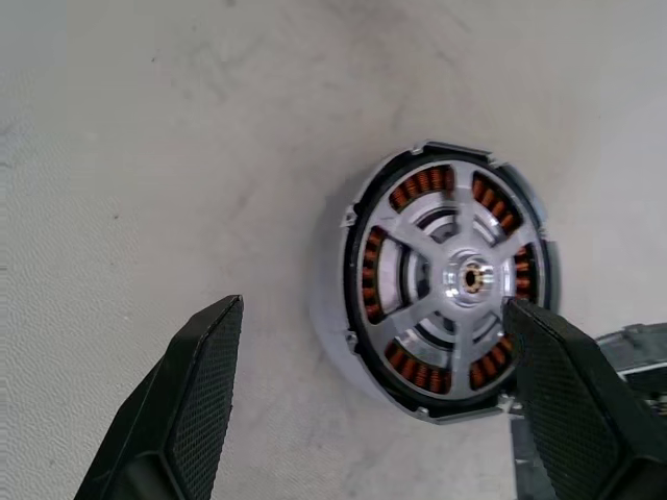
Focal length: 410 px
[request] So how much further back is the point at x=647, y=338 than the point at x=564, y=444, then, in cm?
[reply] The point at x=647, y=338 sits 5.4 cm further back.
[request] The point at x=281, y=199 is how far from the camera, in cm?
[reply] Somewhere near 13.8 cm.
[request] how far away is the motor housing at x=444, y=279 from the camera in this shot
Give it in cm.
[reply] Looks like 13.2 cm.
[request] distance camera the point at x=431, y=270
Give it in cm.
[reply] It's about 13.2 cm away.
[request] How much distance lies between the motor housing at x=444, y=279 and the point at x=429, y=200, point to point, in cm?
[reply] Close to 2.6 cm.
